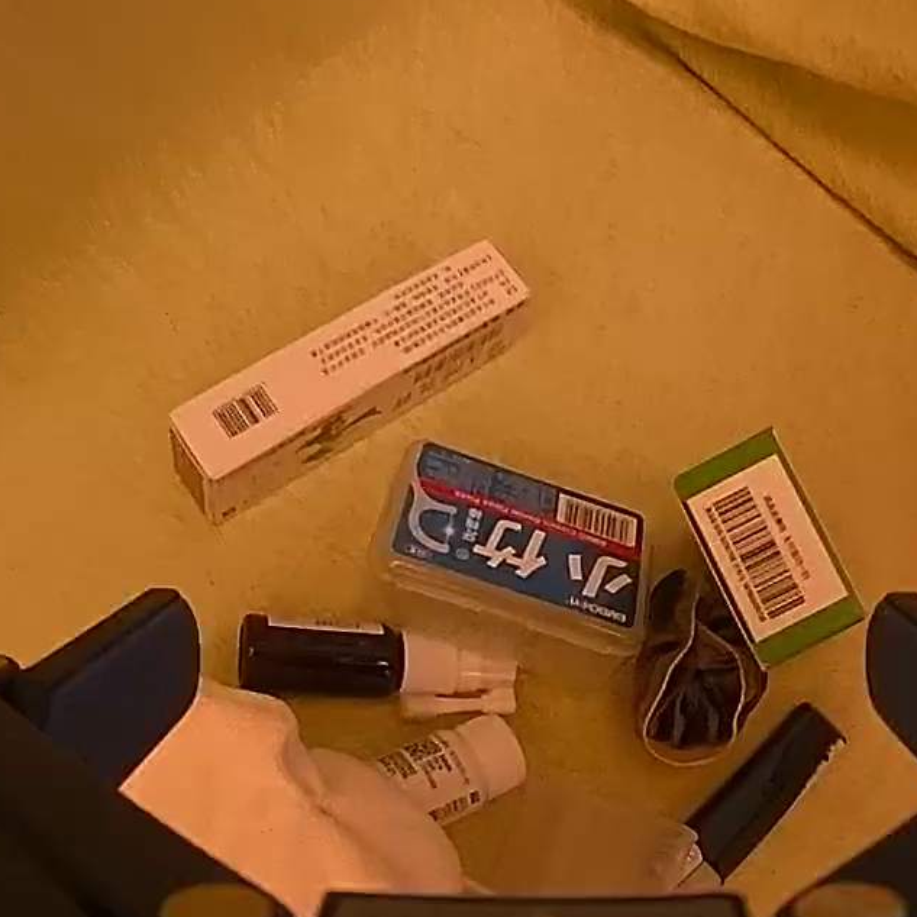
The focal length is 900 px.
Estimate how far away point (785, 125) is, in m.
0.368
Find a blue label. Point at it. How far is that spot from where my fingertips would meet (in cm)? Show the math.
Where the fingertips would meet: pixel (555, 608), depth ~ 13.1 cm
Blue label: pixel (486, 522), depth ~ 26.0 cm
Forward = object depth - fingertip depth = 26.0 - 13.1 = 12.9 cm
Right of the fingertips ~ -2.1 cm
Down from the fingertips ~ 0.8 cm
Distance = sqrt(forward**2 + right**2 + down**2) = sqrt(12.9**2 + (-2.1)**2 + 0.8**2) = 13.1 cm
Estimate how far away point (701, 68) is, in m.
0.372
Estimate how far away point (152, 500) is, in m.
0.280
